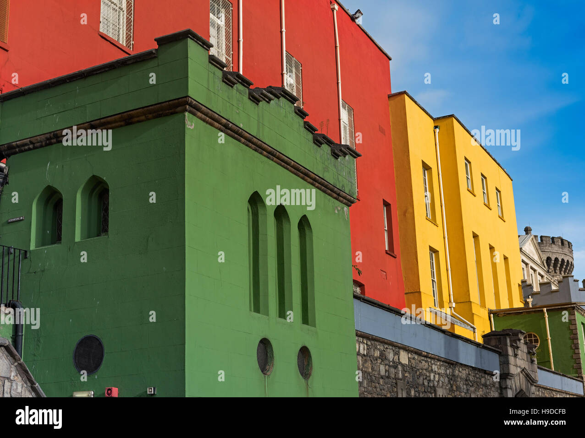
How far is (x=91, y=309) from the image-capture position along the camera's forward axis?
10.1 metres

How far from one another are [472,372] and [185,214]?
12301 mm

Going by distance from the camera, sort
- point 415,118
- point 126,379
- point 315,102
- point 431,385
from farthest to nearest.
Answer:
1. point 415,118
2. point 315,102
3. point 431,385
4. point 126,379

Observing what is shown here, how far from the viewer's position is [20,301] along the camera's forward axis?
1078 centimetres

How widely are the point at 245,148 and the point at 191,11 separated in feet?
19.1

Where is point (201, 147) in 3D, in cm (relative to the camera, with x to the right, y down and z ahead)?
(-127, -100, 1043)

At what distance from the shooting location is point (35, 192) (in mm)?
11061

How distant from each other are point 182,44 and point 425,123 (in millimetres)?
17716

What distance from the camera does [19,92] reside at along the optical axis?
11.5 metres

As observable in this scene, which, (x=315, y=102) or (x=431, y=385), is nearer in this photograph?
(x=431, y=385)

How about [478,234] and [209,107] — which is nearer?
[209,107]

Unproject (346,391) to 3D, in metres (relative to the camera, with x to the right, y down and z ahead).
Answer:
(0.93, 2.96, 12.87)

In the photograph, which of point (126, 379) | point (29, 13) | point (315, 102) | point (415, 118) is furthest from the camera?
point (415, 118)

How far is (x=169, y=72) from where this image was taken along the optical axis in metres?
10.4

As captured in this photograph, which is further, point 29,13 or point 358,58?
point 358,58

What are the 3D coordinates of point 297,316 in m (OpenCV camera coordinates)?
(0.08, 1.56, 12.01)

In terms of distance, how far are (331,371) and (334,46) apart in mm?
12303

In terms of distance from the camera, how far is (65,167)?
1094cm

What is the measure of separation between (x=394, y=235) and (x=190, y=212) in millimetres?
14689

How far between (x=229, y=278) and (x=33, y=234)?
119 inches

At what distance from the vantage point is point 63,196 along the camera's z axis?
10.8 metres

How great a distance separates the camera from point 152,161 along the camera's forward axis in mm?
10253

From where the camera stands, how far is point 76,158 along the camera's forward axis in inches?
428
